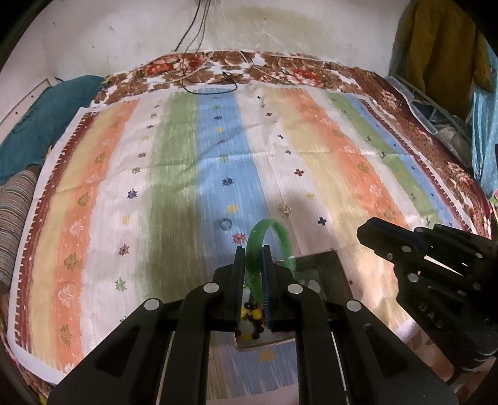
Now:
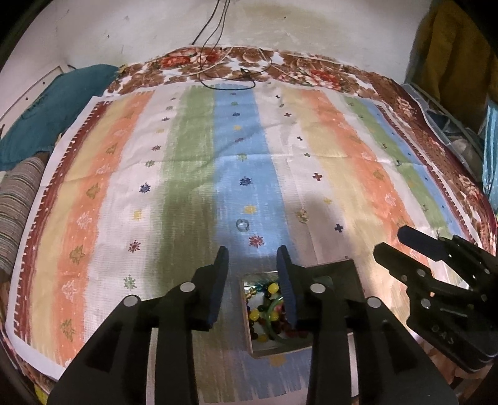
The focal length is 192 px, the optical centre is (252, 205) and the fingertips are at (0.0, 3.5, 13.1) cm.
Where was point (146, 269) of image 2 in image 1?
[135, 271]
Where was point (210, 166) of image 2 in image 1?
[194, 169]
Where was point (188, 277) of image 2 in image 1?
[176, 277]
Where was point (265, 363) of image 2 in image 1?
[255, 358]
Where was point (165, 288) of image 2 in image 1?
[155, 288]
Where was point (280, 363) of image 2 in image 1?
[269, 357]
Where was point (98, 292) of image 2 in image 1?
[93, 296]
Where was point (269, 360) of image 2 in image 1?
[258, 355]
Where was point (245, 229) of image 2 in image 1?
[228, 227]
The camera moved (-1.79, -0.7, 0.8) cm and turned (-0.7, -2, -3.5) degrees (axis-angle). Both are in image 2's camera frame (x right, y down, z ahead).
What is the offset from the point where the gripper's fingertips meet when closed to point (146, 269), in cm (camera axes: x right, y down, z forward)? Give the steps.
Match in image 1: (135, 271)
Lens distortion: too large to triangulate
Estimated depth ~ 23.2 cm
Right of the camera ~ -15.1 cm
Down from the camera ~ 9.0 cm
From the fingertips = (right, down, depth) - fingertips = (-15.1, 9.0, 23.2) - (0.0, 3.5, 13.1) = (-15.1, 5.5, 10.1) cm
Between the fingers? no
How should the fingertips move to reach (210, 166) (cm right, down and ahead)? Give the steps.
Match in image 1: (194, 169)
Lens distortion: small
With the camera's turn undone = (194, 169) rotated by (0.7, 2, 3.5) degrees = (203, 164)
Shift in x = 203 - 210 = -7 px, too small to triangulate
Estimated depth ~ 35.7 cm
Right of the camera ~ -8.0 cm
Down from the camera ~ -7.5 cm
From the fingertips = (right, down, depth) - fingertips = (-8.0, -7.5, 35.7) - (0.0, 3.5, 13.1) = (-8.0, -11.0, 22.6) cm
Between the fingers? no
